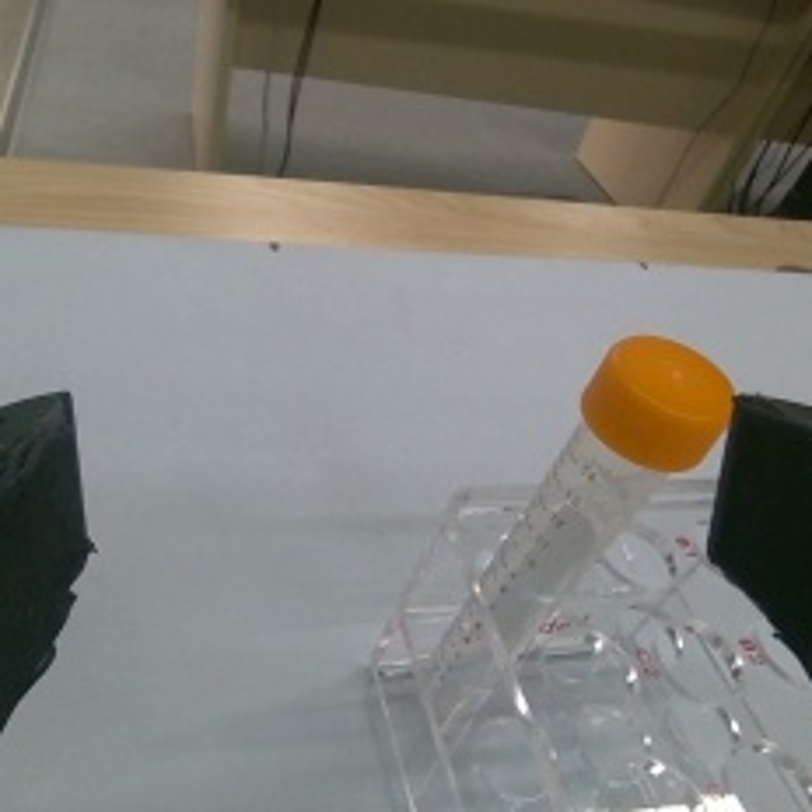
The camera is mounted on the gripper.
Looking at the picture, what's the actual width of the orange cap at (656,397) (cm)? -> Roughly 2.0 centimetres.
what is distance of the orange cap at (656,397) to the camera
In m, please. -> It's 0.112 metres away.
